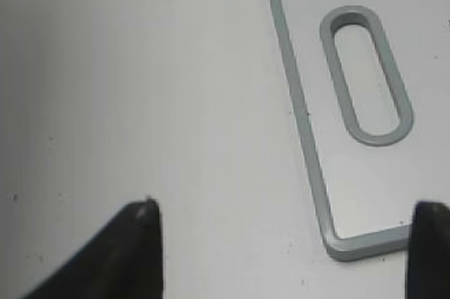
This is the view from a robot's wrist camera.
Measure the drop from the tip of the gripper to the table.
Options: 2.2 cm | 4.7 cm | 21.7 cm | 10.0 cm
21.7 cm
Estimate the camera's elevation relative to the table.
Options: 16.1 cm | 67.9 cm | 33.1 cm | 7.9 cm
33.1 cm
